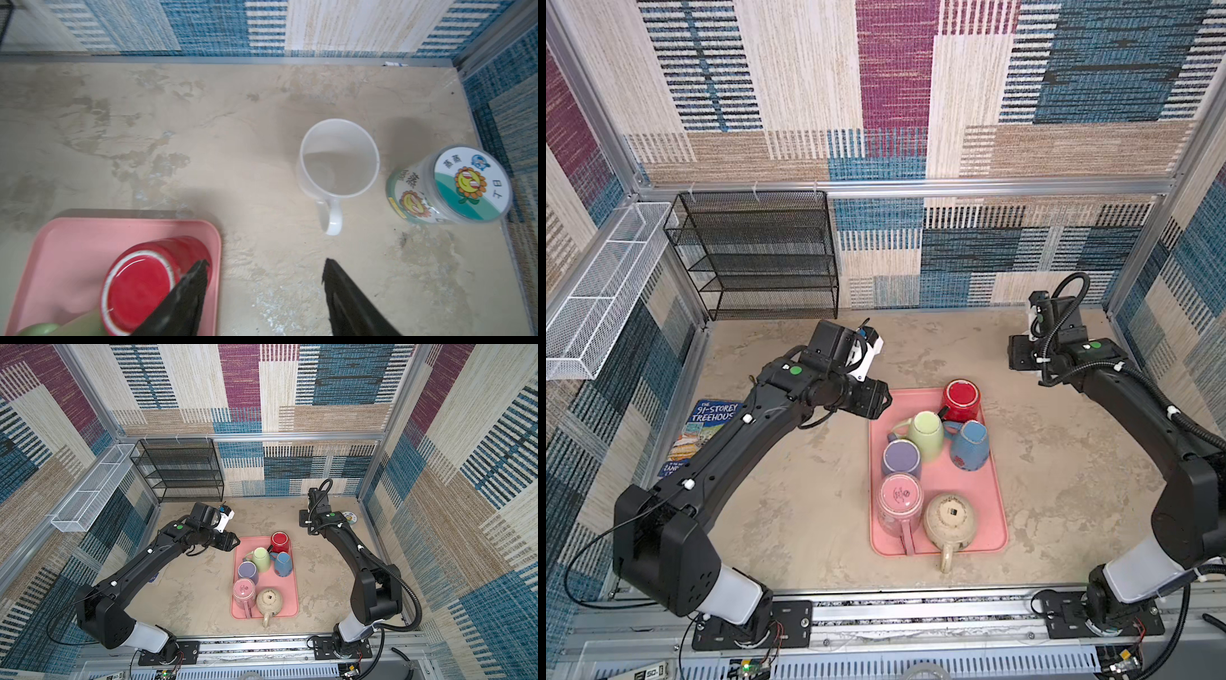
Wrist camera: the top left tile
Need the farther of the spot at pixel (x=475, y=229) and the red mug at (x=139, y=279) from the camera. spot at pixel (x=475, y=229)
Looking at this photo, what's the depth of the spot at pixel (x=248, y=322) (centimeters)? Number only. 24.5
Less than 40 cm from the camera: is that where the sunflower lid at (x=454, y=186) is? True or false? True
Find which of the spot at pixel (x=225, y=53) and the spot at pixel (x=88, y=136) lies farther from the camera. spot at pixel (x=225, y=53)
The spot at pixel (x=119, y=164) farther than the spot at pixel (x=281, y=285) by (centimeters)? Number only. 5.5
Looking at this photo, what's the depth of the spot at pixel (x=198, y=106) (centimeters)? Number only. 33.8
